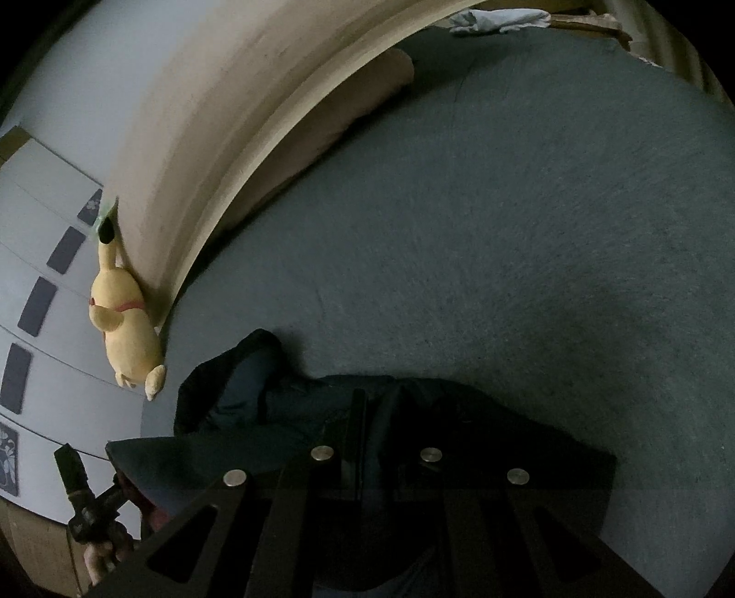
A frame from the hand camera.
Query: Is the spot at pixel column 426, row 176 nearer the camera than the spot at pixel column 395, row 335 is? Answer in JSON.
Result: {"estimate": false}
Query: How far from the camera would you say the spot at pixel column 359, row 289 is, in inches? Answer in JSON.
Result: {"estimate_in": 8.3}
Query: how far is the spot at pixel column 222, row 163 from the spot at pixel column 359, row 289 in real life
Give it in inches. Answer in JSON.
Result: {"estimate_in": 13.9}
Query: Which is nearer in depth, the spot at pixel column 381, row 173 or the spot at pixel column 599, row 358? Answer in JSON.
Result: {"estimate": "spot at pixel column 599, row 358"}
